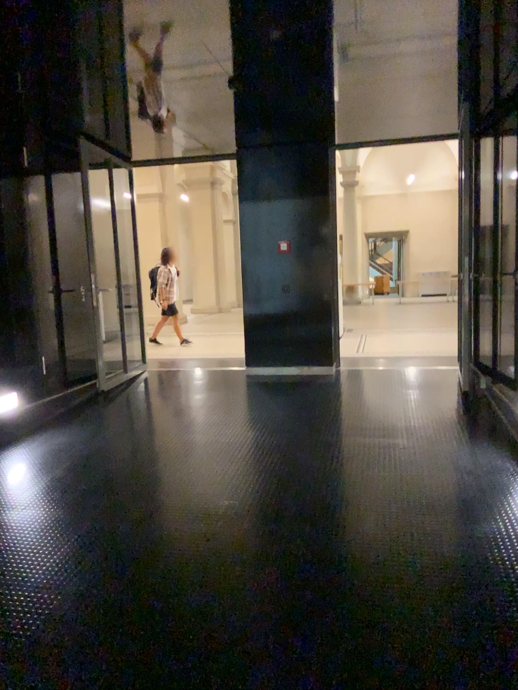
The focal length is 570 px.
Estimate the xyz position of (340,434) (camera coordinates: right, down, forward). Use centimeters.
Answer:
(62, 70, 443)

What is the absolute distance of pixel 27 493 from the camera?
3666mm

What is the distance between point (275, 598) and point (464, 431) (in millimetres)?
2396

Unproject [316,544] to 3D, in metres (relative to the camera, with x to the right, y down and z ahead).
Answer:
(0.28, 1.01, 2.88)

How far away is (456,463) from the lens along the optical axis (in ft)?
12.3

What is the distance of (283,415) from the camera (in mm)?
4926

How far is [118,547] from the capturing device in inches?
116

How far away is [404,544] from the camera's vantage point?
2.82 metres

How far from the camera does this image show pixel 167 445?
443 cm

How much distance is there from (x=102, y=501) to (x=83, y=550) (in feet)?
1.87

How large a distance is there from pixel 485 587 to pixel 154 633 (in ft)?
4.61

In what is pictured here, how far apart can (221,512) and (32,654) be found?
1.28m

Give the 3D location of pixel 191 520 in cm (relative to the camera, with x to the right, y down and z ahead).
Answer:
(-38, 99, 319)

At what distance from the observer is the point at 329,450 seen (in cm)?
411

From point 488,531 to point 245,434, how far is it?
6.86 feet

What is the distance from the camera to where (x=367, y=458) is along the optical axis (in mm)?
3932

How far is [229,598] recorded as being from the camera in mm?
2479
